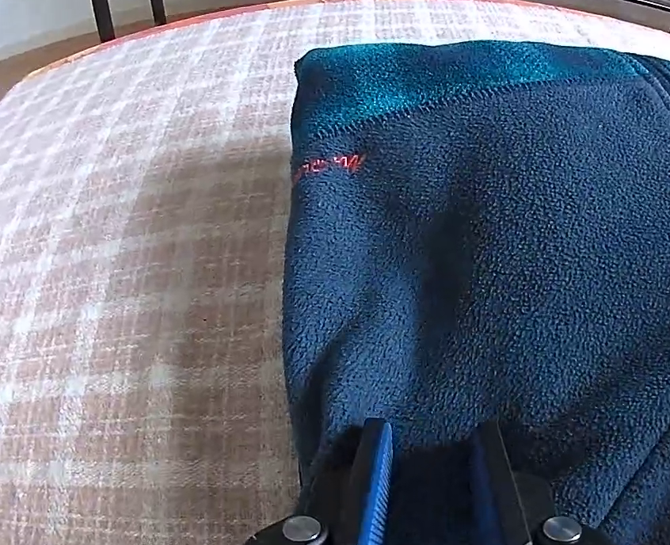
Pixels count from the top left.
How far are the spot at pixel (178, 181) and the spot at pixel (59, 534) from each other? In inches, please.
Approx. 7.3 in.
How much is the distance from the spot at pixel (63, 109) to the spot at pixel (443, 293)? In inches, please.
Approx. 14.8 in.
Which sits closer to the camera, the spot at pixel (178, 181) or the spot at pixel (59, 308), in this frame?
The spot at pixel (59, 308).
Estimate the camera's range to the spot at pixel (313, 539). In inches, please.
Approx. 2.8 in.
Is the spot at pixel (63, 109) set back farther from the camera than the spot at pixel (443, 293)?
Yes.
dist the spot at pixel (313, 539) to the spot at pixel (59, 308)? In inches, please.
Approx. 7.8 in.
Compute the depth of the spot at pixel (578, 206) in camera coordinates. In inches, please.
Approx. 5.2 in.
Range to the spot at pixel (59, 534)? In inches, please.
Approx. 5.8 in.
